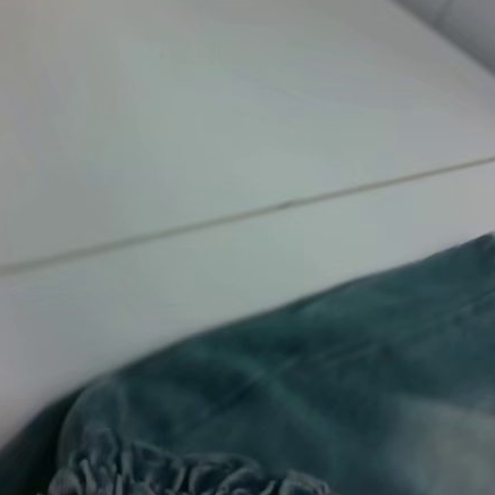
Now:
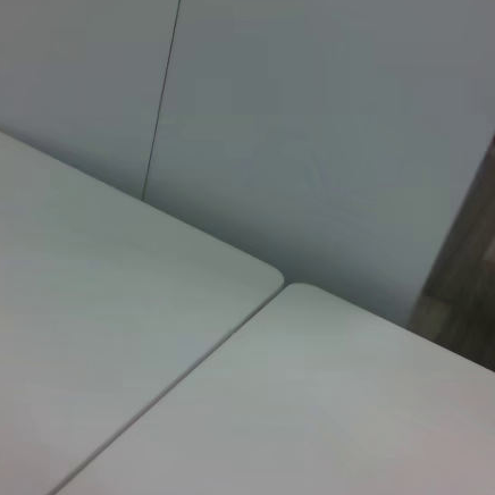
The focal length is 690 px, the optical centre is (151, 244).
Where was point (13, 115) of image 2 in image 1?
out of view
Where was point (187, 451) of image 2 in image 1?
[446, 218]
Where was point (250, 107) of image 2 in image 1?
out of view
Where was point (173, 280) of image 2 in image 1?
[448, 98]
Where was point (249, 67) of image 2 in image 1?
out of view
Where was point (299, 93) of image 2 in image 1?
out of view
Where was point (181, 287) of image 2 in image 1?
[456, 106]
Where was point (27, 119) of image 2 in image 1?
out of view
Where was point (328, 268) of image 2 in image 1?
out of view
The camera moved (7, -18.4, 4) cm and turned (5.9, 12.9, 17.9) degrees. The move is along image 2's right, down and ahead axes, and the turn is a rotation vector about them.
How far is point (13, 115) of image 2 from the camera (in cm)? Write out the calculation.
In image 1: out of view, so can't triangulate
Estimated depth ≈ 102.5 cm
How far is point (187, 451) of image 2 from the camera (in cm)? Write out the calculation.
In image 1: (446, 218)
Lens distortion: small
Without the rotation = (446, 218) rotated by (-5.9, -12.9, -17.9) degrees = (267, 227)
Parallax in y = 227 - 451 = -224 px
Pixels from centre = 227 - 244 = -17 px
Depth = (focal length · move down - pixels from centre · move ahead) / parallax = (690 · (-18.4) - (-17) · 4) / (-224) = (-12696 - (-68)) / (-224) = -12628 / (-224) = 56.4 cm
